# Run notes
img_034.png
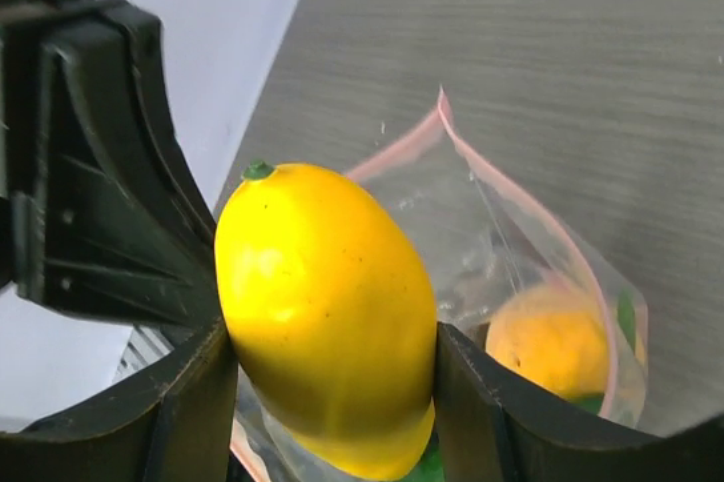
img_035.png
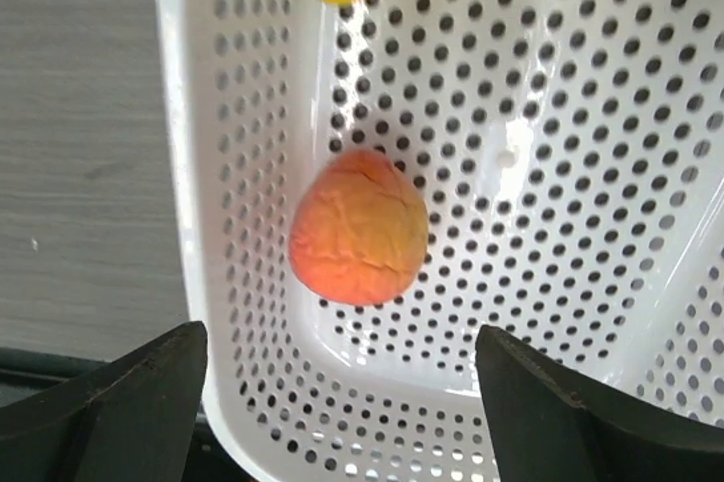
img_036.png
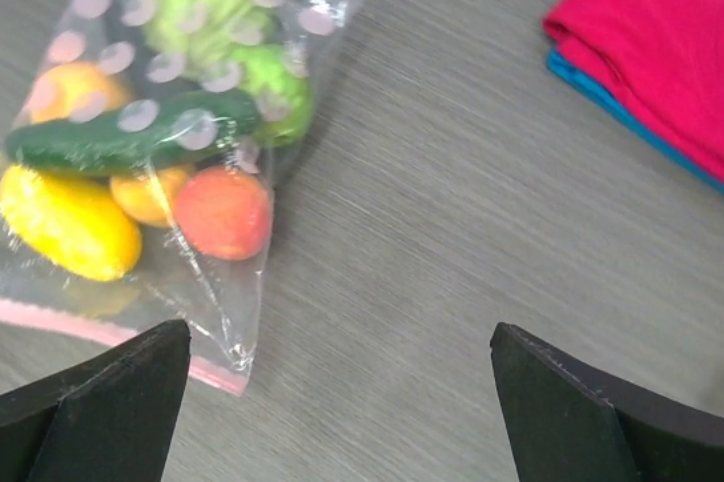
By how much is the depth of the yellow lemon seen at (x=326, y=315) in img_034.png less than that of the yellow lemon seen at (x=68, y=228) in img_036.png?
23.2 cm
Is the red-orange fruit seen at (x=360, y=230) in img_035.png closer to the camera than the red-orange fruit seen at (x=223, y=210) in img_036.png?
yes
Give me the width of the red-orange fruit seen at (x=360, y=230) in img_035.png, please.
5.9 cm
